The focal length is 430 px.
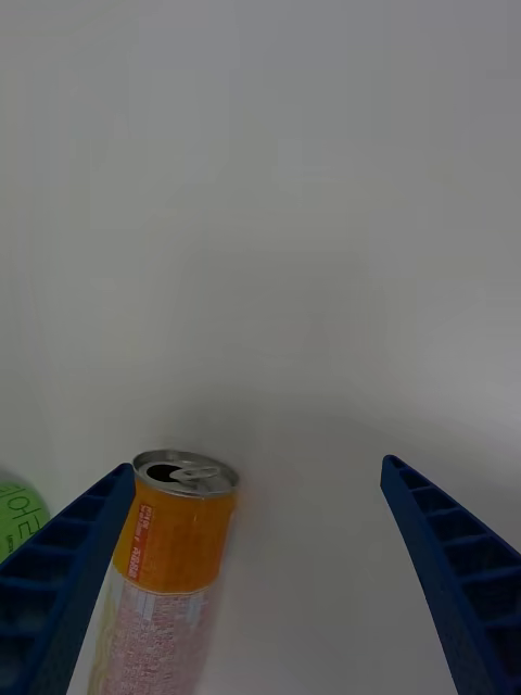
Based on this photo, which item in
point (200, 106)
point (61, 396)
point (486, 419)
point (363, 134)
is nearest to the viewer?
point (486, 419)

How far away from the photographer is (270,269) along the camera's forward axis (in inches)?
8.55

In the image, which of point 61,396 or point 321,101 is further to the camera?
point 61,396

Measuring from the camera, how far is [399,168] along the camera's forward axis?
0.637ft

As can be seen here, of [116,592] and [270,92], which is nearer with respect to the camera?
[116,592]

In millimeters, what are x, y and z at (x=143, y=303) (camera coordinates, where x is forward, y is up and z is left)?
(247, 26, 67)

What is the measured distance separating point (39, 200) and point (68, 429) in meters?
0.154

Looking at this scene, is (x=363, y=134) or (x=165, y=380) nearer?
(x=363, y=134)

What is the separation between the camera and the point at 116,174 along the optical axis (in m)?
0.258

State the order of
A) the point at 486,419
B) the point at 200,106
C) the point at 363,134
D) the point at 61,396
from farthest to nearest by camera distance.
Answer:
the point at 61,396 → the point at 200,106 → the point at 363,134 → the point at 486,419

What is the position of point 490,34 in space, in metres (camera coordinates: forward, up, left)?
(0.181, 0.135, -0.099)

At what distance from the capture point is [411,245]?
0.627 ft

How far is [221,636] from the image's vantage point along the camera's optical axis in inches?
8.73

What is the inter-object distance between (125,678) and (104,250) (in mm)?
220

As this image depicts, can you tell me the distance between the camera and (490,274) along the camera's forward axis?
0.179m

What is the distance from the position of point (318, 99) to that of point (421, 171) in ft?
0.214

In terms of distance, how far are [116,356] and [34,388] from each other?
7.2 cm

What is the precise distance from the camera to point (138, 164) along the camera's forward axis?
25.2 cm

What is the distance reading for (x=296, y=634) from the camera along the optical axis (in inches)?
8.12

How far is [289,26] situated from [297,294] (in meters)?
0.140

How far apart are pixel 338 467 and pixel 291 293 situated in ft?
0.285

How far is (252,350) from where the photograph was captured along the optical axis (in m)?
0.220

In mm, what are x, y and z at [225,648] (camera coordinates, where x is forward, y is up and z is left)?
(221, -157, 18)
